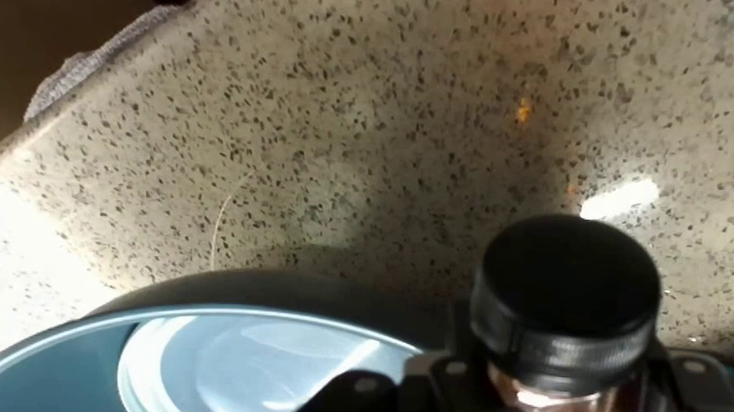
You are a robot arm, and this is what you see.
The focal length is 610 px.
- Is the black cap small enough across to fit a 9 cm opening?
= yep
- Depth estimate for the black cap, please. Use centimeters. Roughly is fine. Leave out the unit.
= 13
